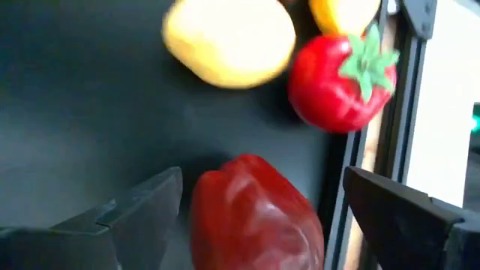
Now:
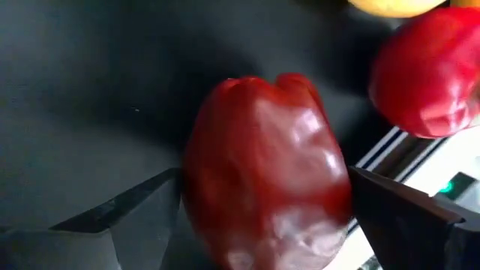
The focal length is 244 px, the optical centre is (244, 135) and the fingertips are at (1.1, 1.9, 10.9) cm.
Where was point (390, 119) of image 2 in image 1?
[327, 129]
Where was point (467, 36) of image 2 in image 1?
[324, 58]
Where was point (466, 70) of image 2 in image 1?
[337, 77]
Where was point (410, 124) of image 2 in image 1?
[338, 126]
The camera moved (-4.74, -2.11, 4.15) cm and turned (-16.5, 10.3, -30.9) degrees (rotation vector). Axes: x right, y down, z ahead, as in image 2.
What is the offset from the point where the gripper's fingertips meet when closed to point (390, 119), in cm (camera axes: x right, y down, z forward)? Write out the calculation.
Match in image 1: (327, 129)
Lens distortion: small
With the camera's turn undone = (327, 129) rotated by (16.5, -10.3, 30.9) degrees = (294, 94)
Parallax in x = 294 - 390 = -96 px
Pixels from centre = 294 - 244 = 50 px
Depth = (focal length * move right - pixels from centre * move ahead) / parallax = (244 * (-4.74) - 50 * 4.15) / (-96) = (-1156.56 - 207.5) / (-96) = -1364.06 / (-96) = 14.2 cm
Right of the camera = (x - centre x) * depth / focal length = (390 - 244) * 14.2 / 244 = 8.5 cm
Down from the camera = (y - centre y) * depth / focal length = (119 - 135) * 14.2 / 244 = -0.9 cm
From the fingertips = (right, down, depth) - fingertips = (8.5, -0.9, 14.2) - (1.1, 1.9, 10.9) = (7.4, -2.8, 3.3) cm
If I closed now, would that point be between the fingertips? no
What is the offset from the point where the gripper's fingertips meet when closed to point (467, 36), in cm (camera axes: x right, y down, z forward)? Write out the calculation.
Match in image 1: (324, 58)
Lens distortion: small
With the camera's turn undone = (324, 58) rotated by (16.5, -10.3, 30.9) degrees = (334, 28)
Parallax in x = 334 - 467 = -133 px
Pixels from centre = 334 - 244 = 90 px
Depth = (focal length * move right - pixels from centre * move ahead) / parallax = (244 * (-4.74) - 90 * 4.15) / (-133) = (-1156.56 - 373.5) / (-133) = -1530.06 / (-133) = 11.5 cm
Right of the camera = (x - centre x) * depth / focal length = (467 - 244) * 11.5 / 244 = 10.5 cm
Down from the camera = (y - centre y) * depth / focal length = (36 - 135) * 11.5 / 244 = -4.7 cm
From the fingertips = (right, down, depth) - fingertips = (10.5, -4.7, 11.5) - (1.1, 1.9, 10.9) = (9.4, -6.6, 0.6) cm
If I closed now, would that point be between the fingertips? no
